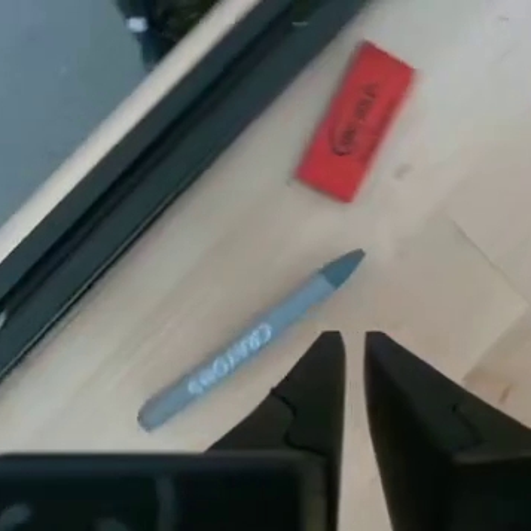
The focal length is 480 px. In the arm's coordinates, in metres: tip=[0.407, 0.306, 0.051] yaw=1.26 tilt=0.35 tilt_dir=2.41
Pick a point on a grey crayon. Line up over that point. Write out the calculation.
Grey crayon: pixel (252, 341)
Where the gripper would land: (321, 326)
Error right in the picture ~ -0.023 m
Error up in the picture ~ -0.004 m
Picture right, in the arm's axes = (cos(yaw), sin(yaw)) = (cos(1.26), sin(1.26)) = (0.306, 0.952)
Picture up, in the arm's axes = (-sin(yaw), cos(yaw)) = (-0.952, 0.306)
Move = error right * picture right + error up * picture up = -0.023 * (0.306, 0.952) + (-0.004) * (-0.952, 0.306) = (-0.003, -0.023) m
New position = tip + move = (0.407, 0.306) + (-0.003, -0.023) = (0.404, 0.283) m
Length of the move = sqrt((-0.003)**2 + (-0.023)**2) = 0.023 m
Lined up before the move (within 0.02 m)? 0.023 >= 0.02, so no
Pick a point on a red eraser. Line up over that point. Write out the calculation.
Red eraser: pixel (354, 121)
Where the gripper would land: (321, 326)
Error right in the picture ~ 0.009 m
Error up in the picture ~ 0.064 m
Picture right, in the arm's axes = (cos(yaw), sin(yaw)) = (cos(1.26), sin(1.26)) = (0.306, 0.952)
Picture up, in the arm's axes = (-sin(yaw), cos(yaw)) = (-0.952, 0.306)
Move = error right * picture right + error up * picture up = 0.009 * (0.306, 0.952) + 0.064 * (-0.952, 0.306) = (-0.058, 0.028) m
New position = tip + move = (0.407, 0.306) + (-0.058, 0.028) = (0.349, 0.334) m
Length of the move = sqrt((-0.058)**2 + 0.028**2) = 0.064 m
Lined up before the move (within 0.02 m)? 0.064 >= 0.02, so no
